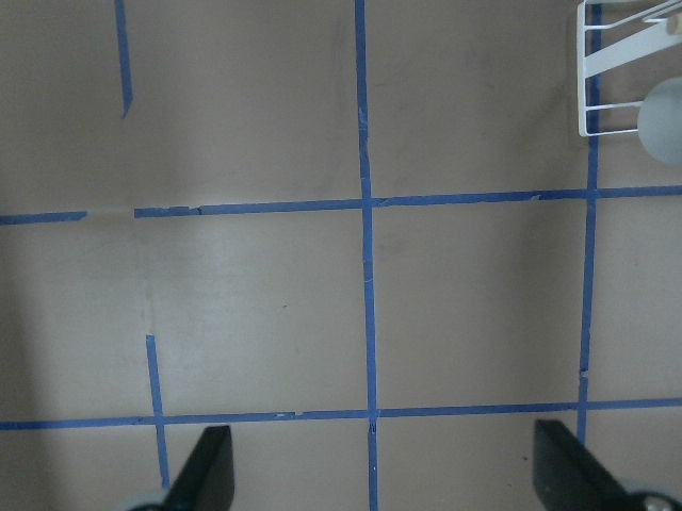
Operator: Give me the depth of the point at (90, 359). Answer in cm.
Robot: 55.8 centimeters
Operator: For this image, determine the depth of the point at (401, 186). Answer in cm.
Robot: 52.4 centimeters
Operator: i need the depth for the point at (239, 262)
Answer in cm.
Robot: 53.9 centimeters
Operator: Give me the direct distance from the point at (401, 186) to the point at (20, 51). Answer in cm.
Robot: 42.0 centimeters
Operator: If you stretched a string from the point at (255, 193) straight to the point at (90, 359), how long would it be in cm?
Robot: 26.7 centimeters
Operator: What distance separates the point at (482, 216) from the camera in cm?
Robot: 52.8 centimeters
